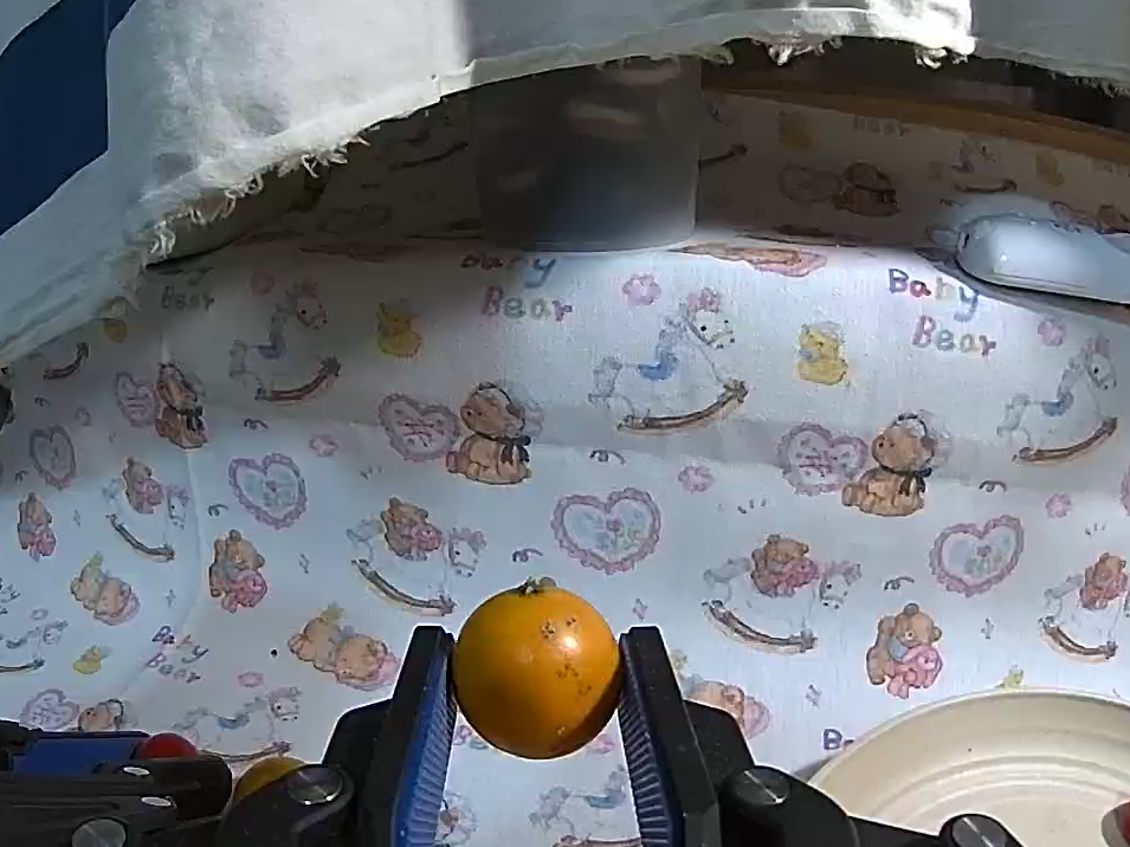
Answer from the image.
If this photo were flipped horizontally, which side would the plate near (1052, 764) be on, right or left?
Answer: left
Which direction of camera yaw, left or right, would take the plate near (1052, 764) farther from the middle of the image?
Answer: left
